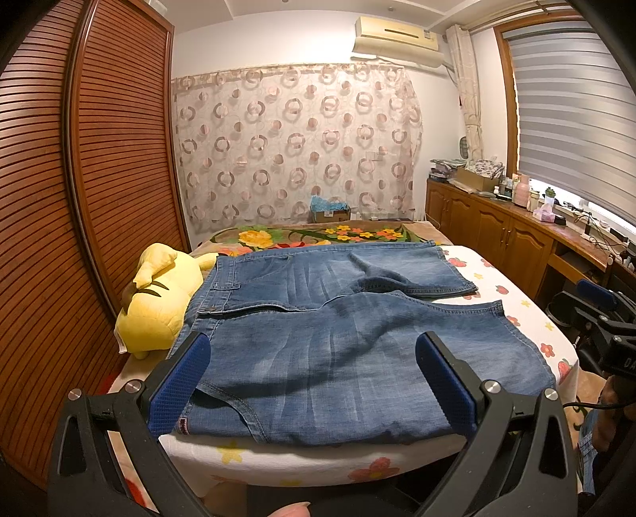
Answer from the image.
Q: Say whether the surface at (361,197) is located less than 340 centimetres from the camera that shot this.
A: yes
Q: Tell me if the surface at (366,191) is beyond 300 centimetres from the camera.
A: no
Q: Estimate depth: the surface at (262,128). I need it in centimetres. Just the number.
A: 180.7
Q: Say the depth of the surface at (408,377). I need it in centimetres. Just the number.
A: 24.2
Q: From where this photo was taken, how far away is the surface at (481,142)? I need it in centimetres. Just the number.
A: 160.2
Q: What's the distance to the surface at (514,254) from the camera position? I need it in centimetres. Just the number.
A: 118.2
